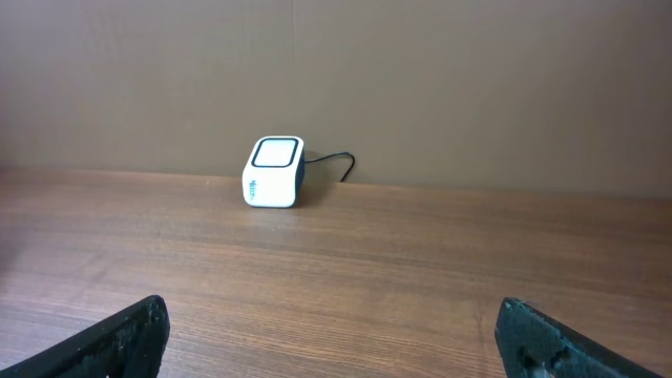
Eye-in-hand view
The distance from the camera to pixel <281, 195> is 55.7 cm.
